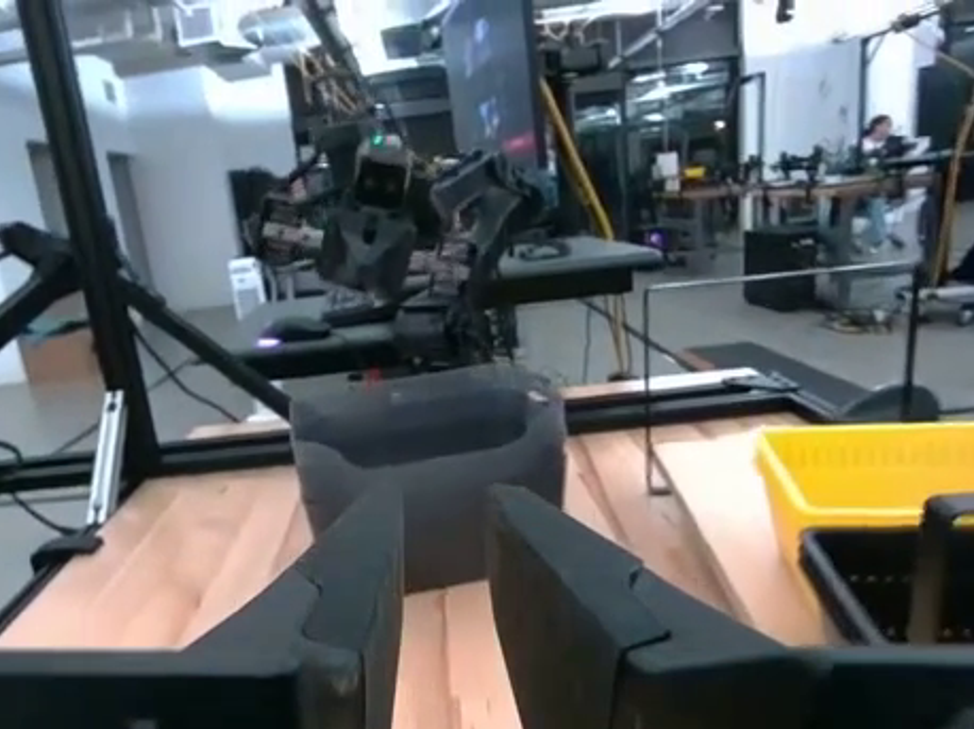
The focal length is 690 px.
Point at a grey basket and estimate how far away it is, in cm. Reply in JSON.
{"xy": [445, 434], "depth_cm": 60.9}
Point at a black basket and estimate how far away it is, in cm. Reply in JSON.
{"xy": [936, 583], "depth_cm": 18.3}
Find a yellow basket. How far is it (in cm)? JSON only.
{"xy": [851, 477], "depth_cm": 39.9}
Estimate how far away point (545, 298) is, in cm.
110.8
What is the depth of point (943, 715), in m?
0.036
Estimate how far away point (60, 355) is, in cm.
477.5
